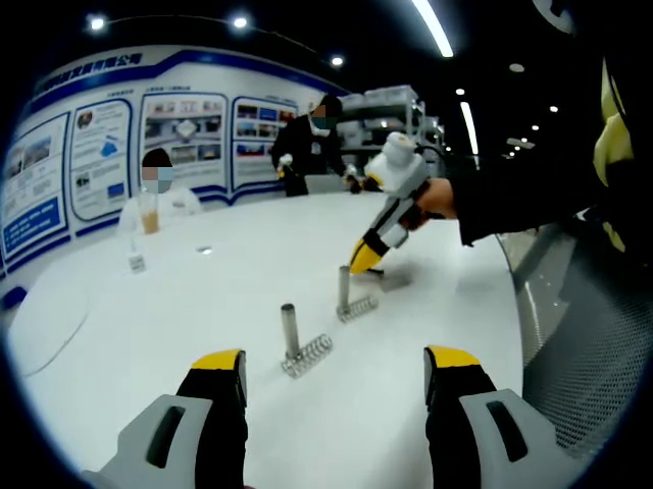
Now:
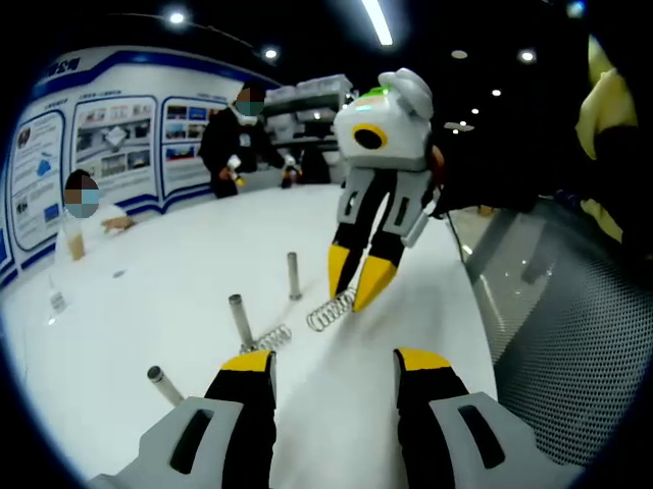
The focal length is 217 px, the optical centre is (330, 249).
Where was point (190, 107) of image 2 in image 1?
[260, 108]
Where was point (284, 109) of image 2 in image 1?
[352, 116]
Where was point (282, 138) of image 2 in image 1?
[350, 144]
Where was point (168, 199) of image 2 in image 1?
[237, 191]
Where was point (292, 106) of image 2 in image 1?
[360, 113]
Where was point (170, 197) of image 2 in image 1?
[239, 190]
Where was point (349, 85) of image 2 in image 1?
[415, 96]
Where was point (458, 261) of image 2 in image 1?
[506, 271]
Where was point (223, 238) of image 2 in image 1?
[306, 231]
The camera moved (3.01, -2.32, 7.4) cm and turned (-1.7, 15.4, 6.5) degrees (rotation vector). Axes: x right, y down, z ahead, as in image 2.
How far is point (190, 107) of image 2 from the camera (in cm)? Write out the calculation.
In image 1: (260, 108)
Lens distortion: too large to triangulate
Depth ~ 159.2 cm
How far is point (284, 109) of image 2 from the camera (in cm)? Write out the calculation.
In image 1: (352, 116)
Lens distortion: too large to triangulate
Depth ~ 245.5 cm
